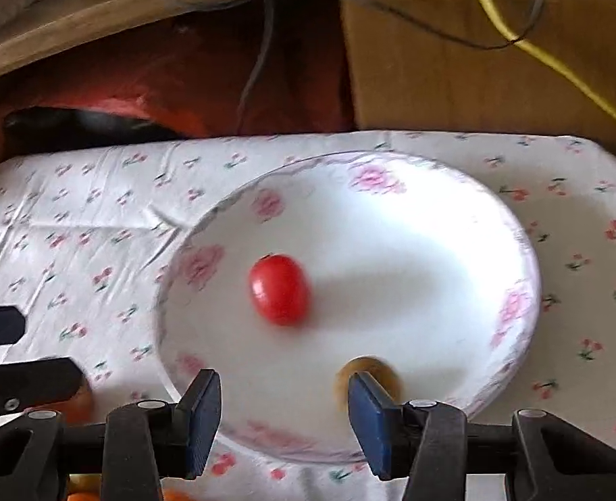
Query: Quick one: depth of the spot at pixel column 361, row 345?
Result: 23.4 centimetres
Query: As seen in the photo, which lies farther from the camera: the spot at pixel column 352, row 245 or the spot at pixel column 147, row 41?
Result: the spot at pixel column 147, row 41
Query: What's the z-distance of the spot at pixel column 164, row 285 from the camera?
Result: 24.7 centimetres
